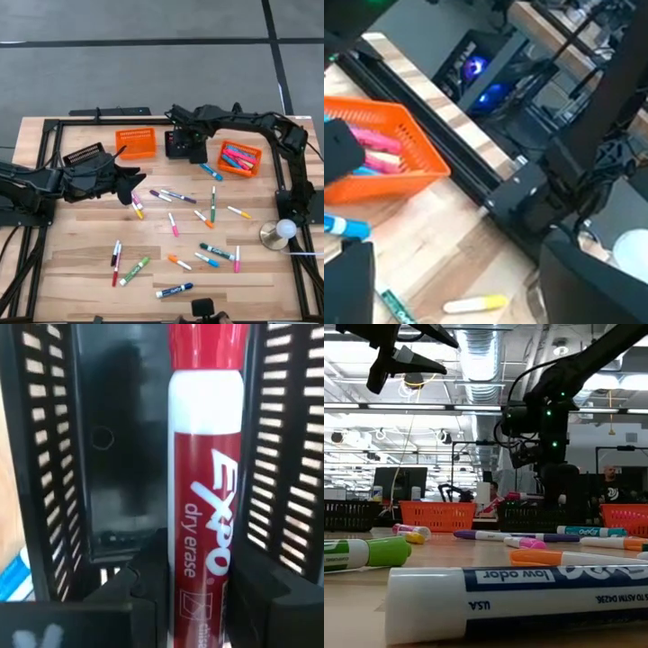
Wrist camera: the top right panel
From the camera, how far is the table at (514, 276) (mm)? 596 mm.
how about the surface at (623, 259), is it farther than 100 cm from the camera No.
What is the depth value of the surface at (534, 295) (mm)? 579 mm.
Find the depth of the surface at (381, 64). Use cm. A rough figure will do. 72 cm.
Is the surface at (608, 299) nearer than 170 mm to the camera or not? Yes.
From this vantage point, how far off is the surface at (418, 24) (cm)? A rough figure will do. 345 cm.
